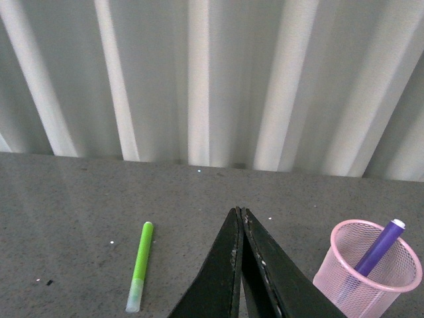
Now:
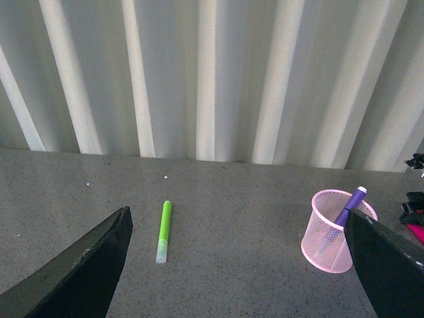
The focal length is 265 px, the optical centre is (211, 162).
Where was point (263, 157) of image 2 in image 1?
[267, 160]
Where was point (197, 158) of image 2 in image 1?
[189, 162]
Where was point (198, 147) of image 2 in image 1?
[190, 149]
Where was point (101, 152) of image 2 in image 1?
[76, 154]
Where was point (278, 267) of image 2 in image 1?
out of view
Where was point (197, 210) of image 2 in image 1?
[184, 233]
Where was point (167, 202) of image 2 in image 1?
[148, 223]
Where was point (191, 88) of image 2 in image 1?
[180, 80]
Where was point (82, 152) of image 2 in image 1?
[55, 154]
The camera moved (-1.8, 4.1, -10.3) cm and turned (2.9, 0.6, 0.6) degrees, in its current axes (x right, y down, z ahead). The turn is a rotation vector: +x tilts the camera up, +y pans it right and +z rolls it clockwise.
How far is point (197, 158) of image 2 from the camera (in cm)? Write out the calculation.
Same point in image 1: (189, 162)
Lens distortion: small
Corrected for the turn = (189, 162) rotated by (-2.9, -0.6, -0.6) degrees = (186, 176)
Disparity in y = 176 - 158 = 18 px
Pixels from centre = 176 - 162 = 14 px
Depth = (focal length * move down - pixels from centre * move ahead) / disparity = (265 * 4.1 - 14 * (-10.3)) / 18 = (1086.5 - (-144.2)) / 18 = 1230.7 / 18 = 68.4 cm
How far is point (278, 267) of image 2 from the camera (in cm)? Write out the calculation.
Same point in image 1: out of view, so can't triangulate
Depth ~ 41.0 cm
